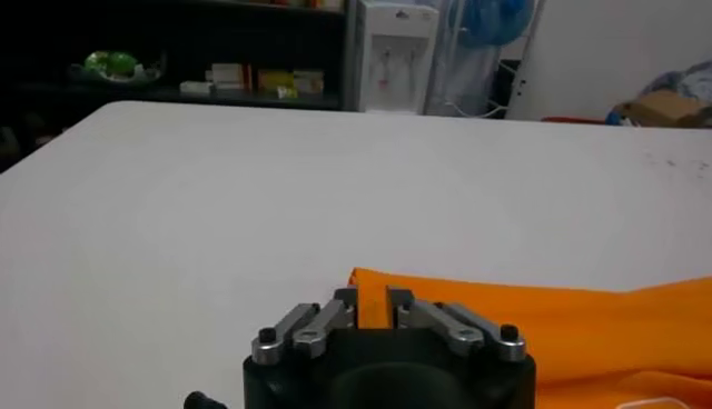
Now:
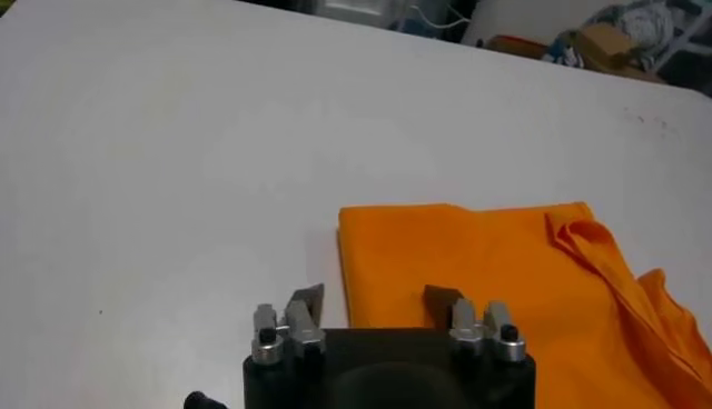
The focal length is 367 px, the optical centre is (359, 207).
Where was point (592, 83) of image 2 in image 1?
[607, 136]
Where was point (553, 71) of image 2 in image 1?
[559, 129]
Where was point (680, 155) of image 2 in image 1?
out of view
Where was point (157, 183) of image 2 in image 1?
[114, 240]
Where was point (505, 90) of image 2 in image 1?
[495, 149]
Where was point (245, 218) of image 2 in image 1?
[178, 265]
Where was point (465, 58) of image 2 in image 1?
[456, 127]
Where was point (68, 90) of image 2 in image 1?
[79, 178]
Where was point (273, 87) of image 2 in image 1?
[249, 164]
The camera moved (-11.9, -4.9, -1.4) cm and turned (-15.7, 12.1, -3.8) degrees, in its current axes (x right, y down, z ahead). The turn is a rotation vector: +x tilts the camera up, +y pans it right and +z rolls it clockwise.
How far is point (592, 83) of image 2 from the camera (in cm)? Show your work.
Same point in image 1: (607, 136)
Lens distortion: small
Corrected for the turn = (607, 136) rotated by (15.7, -12.1, 3.8) degrees = (529, 52)
Parallax in x = 529 − 592 = -63 px
Pixels from centre = 529 − 359 = 170 px
Depth = (focal length × move right − pixels from centre × move ahead) / parallax = (367 × (-11.9) − 170 × (-1.4)) / (-63) = (-4367.3 − (-238)) / (-63) = -4129.3 / (-63) = 65.5 cm
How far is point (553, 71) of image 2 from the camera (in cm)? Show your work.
Same point in image 1: (559, 129)
Lens distortion: small
Corrected for the turn = (559, 129) rotated by (15.7, -12.1, 3.8) degrees = (488, 39)
Parallax in x = 488 − 553 = -65 px
Pixels from centre = 488 − 359 = 129 px
Depth = (focal length × move right − pixels from centre × move ahead) / parallax = (367 × (-11.9) − 129 × (-1.4)) / (-65) = (-4367.3 − (-180.6)) / (-65) = -4186.7 / (-65) = 64.4 cm
